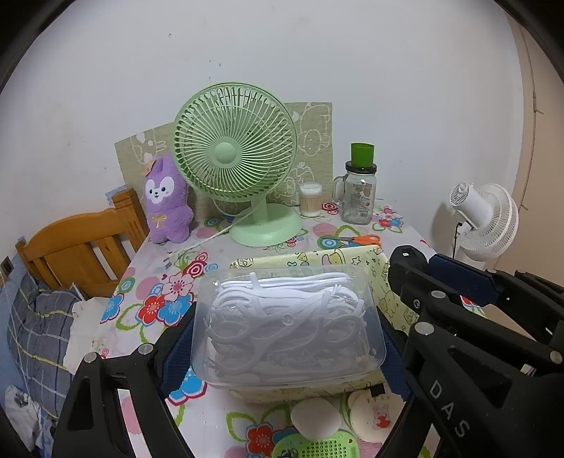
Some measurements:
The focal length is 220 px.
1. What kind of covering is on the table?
The table has a white covering printed with colourful flowers.
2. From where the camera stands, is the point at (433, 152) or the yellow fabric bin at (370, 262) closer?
the yellow fabric bin at (370, 262)
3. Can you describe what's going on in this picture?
A black gripper is holding a clear plastic container full of white cables above a flowery table. A green fan, a plush toy, a glass jar with a green lid and a pair of scissors are on the table behind it. A wooden chair and some bedding are on the left, and a white fan is on the right.
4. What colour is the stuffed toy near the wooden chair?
The stuffed toy is purple.
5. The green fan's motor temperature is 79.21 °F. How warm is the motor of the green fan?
The green fan's motor is at 79.21 °F.
